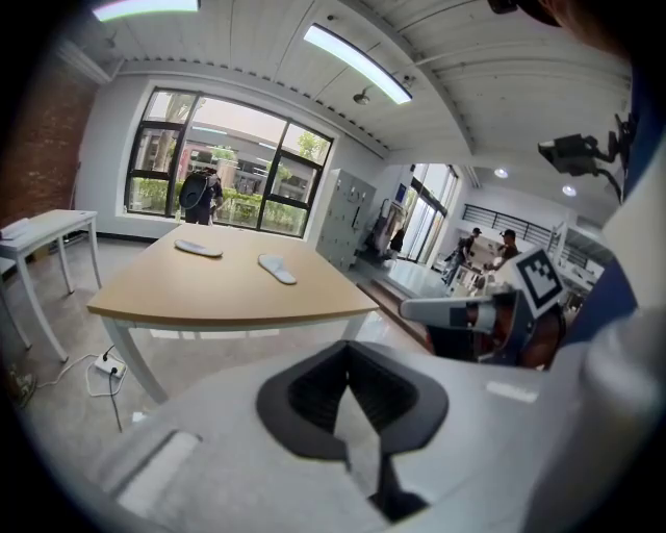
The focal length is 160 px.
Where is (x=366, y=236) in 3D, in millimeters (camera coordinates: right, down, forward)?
(655, -614, 3526)

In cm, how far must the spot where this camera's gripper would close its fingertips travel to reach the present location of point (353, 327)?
64.1

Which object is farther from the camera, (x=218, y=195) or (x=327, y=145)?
(x=327, y=145)

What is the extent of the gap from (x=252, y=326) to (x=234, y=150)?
2.91 metres

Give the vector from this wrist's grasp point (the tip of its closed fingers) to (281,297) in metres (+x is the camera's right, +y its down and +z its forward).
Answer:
(-0.195, 0.058, 0.382)

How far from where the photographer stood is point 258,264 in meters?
0.66

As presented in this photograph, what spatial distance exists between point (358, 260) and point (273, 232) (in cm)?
191.4

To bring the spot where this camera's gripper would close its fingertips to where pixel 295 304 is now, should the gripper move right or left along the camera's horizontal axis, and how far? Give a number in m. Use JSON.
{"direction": "left", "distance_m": 0.146}

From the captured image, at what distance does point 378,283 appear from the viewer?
102.91 inches

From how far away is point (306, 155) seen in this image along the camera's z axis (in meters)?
2.51

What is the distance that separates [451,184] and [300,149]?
230.24 inches

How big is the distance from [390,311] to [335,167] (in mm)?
2573

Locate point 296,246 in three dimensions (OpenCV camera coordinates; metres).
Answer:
(-0.315, -0.130, 1.141)

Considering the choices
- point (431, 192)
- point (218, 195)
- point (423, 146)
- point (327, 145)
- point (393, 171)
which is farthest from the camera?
point (431, 192)

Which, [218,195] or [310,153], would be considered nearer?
[218,195]

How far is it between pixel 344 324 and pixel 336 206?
183.5 cm

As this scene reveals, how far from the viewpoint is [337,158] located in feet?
8.27

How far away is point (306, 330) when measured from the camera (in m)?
1.33

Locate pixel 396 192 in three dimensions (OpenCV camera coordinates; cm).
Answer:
(143.4, -175.1, 350.6)

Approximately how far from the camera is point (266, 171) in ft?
7.68

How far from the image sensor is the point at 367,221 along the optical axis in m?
3.38

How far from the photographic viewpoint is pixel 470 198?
5.31 m

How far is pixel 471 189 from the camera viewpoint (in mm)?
5242

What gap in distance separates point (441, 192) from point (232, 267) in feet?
21.63

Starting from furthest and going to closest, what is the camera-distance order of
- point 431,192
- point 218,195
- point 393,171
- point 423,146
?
point 431,192
point 393,171
point 423,146
point 218,195

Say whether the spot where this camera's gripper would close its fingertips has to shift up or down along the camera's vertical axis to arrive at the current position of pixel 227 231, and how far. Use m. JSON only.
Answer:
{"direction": "up", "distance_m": 0.277}
